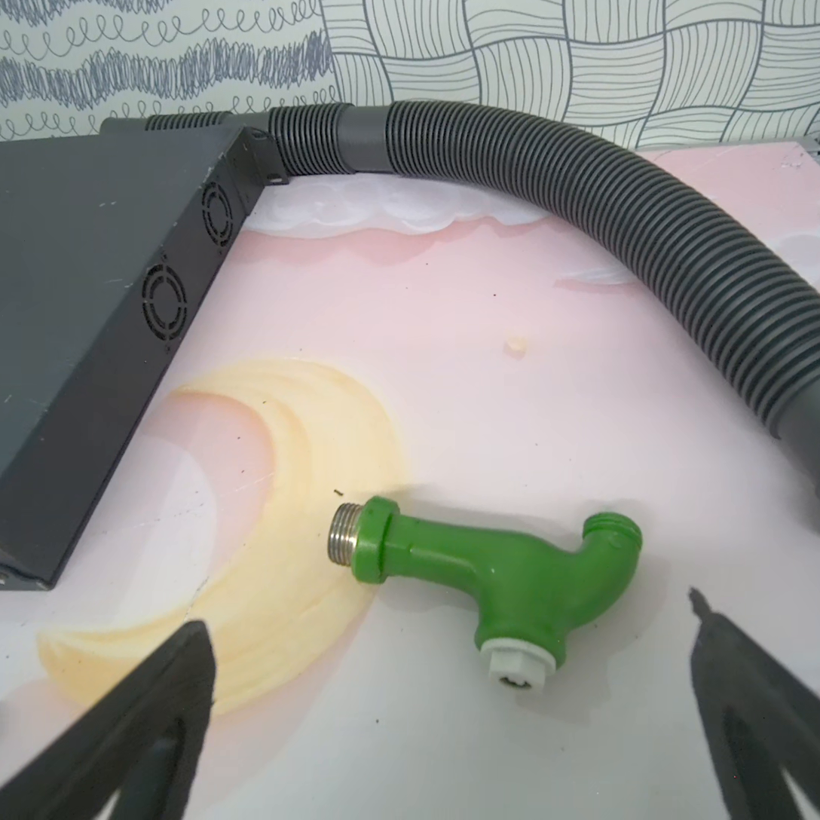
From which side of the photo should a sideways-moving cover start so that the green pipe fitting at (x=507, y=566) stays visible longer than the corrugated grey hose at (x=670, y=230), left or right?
Right

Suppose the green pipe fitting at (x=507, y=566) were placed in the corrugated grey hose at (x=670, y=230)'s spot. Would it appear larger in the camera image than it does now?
No

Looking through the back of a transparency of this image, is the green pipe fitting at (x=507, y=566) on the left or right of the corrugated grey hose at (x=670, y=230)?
Right

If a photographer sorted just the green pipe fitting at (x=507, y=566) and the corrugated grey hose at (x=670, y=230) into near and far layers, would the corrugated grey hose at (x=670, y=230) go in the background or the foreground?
The background

